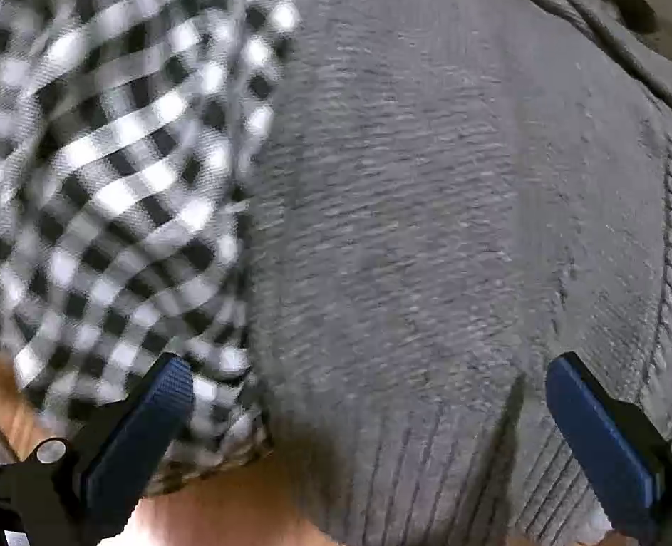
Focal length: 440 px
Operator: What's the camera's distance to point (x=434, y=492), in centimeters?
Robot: About 11.8 centimeters.
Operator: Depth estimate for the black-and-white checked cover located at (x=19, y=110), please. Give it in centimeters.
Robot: About 7.5 centimeters.
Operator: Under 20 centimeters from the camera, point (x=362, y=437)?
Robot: Yes.
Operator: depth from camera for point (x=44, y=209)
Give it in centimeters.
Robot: About 8.6 centimeters.
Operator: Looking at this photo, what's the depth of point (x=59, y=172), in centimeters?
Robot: About 8.6 centimeters.
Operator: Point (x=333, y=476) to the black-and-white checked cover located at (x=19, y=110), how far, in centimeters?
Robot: About 12.8 centimeters.
